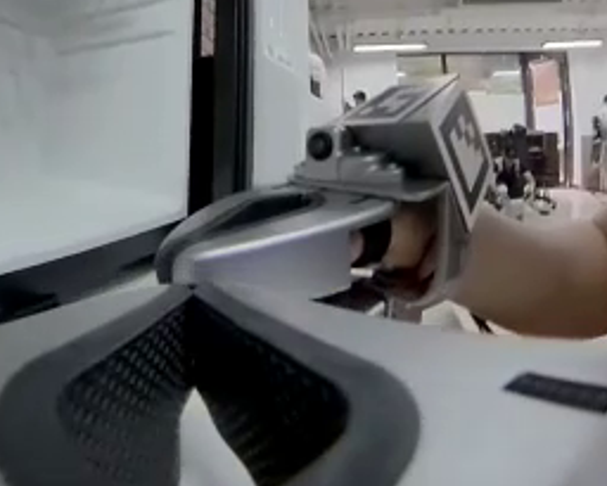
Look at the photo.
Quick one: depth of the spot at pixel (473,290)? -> 27.0 centimetres
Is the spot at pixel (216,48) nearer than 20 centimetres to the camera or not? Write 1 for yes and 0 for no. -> 0
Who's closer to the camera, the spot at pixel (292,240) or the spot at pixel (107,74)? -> the spot at pixel (292,240)
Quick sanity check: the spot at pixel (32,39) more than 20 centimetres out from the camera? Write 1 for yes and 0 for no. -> 1
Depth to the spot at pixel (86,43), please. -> 31.1 centimetres
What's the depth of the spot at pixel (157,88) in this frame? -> 31.5 centimetres
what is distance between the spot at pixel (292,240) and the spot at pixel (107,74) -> 31.7 centimetres
